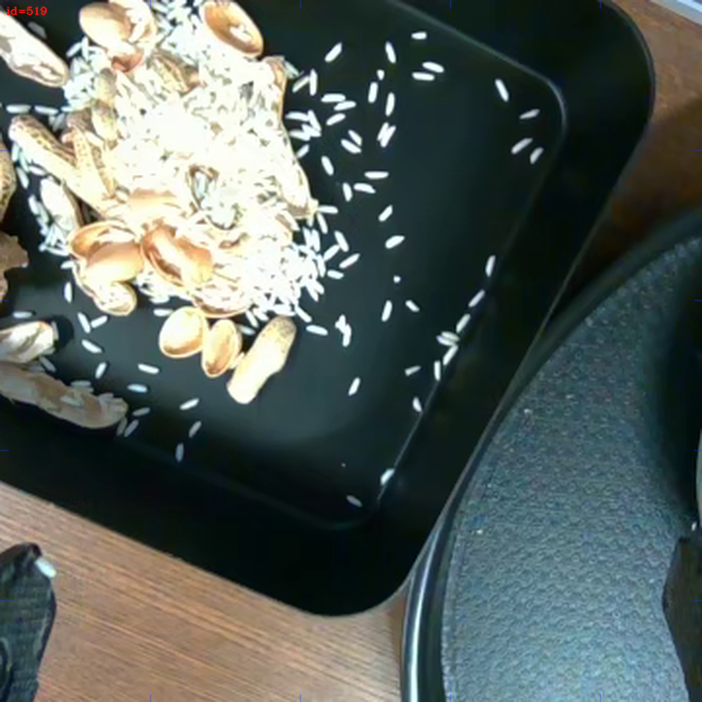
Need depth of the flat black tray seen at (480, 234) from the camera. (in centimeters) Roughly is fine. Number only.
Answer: 21
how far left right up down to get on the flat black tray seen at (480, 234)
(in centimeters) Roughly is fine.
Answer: right by 4; up by 2
